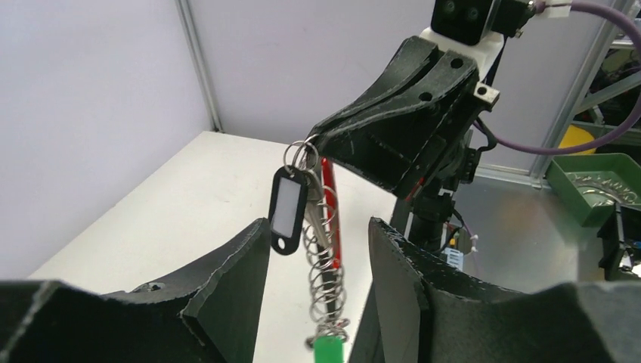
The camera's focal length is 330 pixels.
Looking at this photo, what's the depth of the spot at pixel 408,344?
84 mm from the camera.
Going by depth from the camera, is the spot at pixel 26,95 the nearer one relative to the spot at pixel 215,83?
Yes
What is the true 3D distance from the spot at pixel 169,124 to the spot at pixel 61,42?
I'd say 343 mm.
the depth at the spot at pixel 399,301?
It's 93 mm away.
